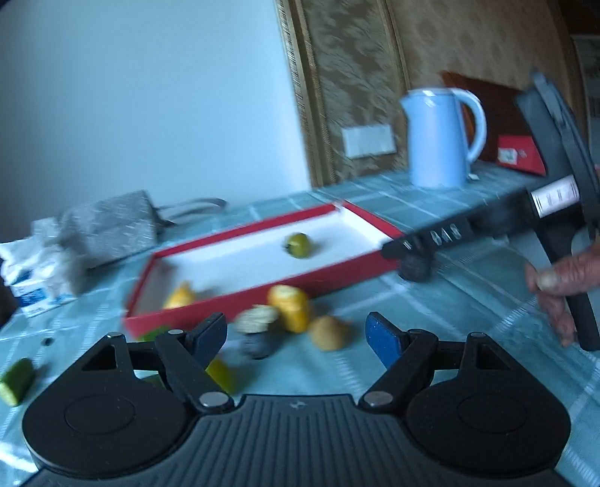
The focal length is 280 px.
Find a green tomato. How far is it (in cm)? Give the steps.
Pixel: (299, 245)
Opposite edges: (284, 245), (311, 245)
Size in pixels = 311 − 284 = 27 px
Actual size ≈ 3.5 cm
Distance = focal length × actual size ÷ size in pixels = 280 × 3.5 ÷ 27 = 36.3 cm
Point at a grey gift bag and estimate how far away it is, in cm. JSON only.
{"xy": [113, 229], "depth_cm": 47.4}
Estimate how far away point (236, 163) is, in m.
0.800
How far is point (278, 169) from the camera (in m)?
0.845
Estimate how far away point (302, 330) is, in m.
0.231
